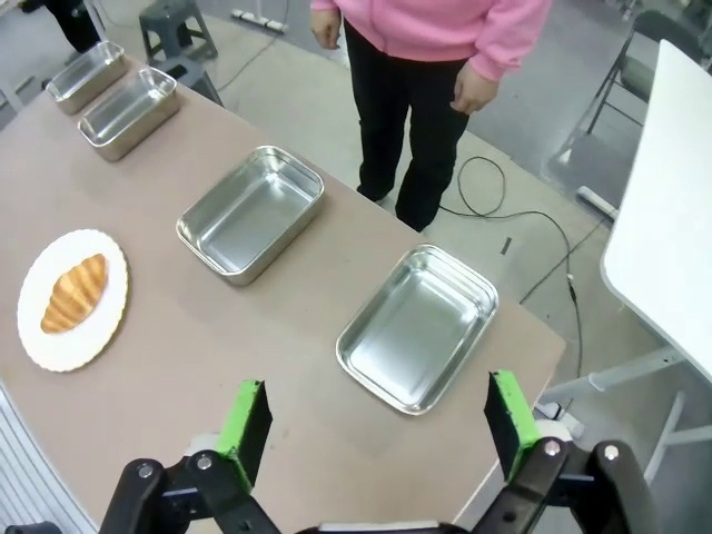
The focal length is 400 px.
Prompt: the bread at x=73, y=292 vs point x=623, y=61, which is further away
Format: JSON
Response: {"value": "point x=623, y=61"}

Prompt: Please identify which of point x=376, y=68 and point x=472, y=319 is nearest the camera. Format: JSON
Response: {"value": "point x=472, y=319"}

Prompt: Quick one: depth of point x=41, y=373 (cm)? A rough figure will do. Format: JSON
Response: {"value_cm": 45}

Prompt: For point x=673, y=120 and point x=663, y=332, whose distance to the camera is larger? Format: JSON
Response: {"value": "point x=673, y=120"}

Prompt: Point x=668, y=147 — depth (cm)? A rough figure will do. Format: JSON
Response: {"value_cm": 67}

